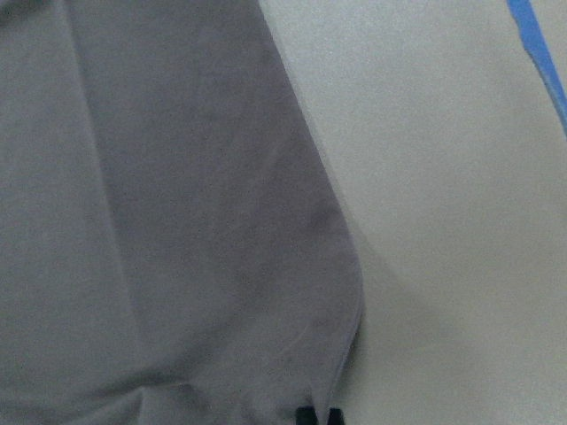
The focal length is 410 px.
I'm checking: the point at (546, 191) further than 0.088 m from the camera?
yes
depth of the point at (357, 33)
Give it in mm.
About 215 mm.
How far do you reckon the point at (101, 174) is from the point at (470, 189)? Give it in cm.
Approximately 20.1 cm.
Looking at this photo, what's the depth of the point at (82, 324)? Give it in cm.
23.4 cm or so.
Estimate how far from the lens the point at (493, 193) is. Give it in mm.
200 mm, roughly.
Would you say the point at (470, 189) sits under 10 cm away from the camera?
no
